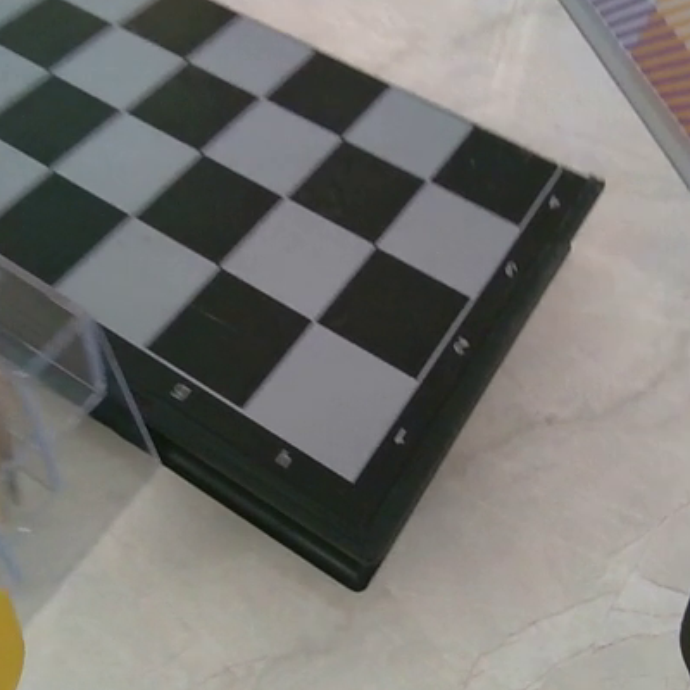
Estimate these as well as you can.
| forward distance from fingertips along the gripper's axis to the black-and-white chessboard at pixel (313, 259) | 0.164m |
| the black-and-white chessboard lateral offset from jaws | 0.014m left |
